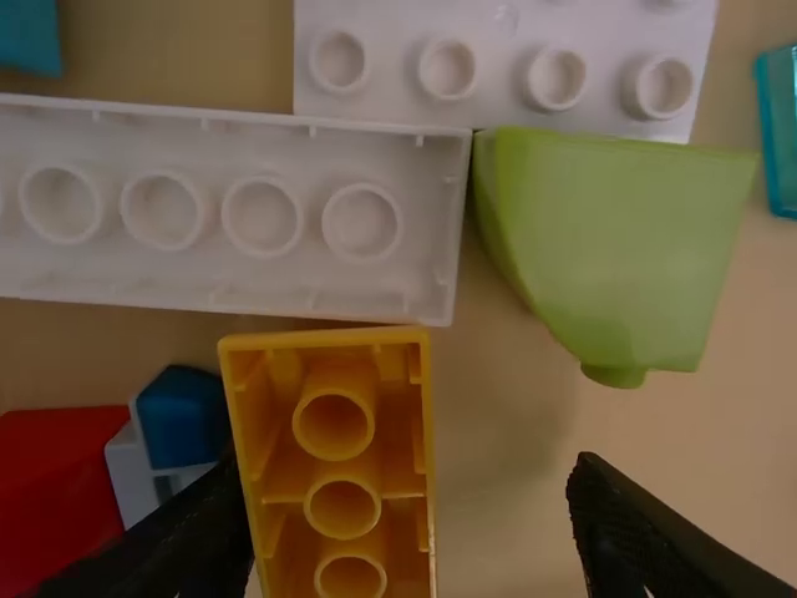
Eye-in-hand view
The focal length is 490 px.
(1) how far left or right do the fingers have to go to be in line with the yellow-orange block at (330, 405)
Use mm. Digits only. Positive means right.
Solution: -14
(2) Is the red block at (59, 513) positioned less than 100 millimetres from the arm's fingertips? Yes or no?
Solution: Yes.
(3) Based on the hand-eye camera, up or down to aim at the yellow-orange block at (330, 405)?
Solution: up
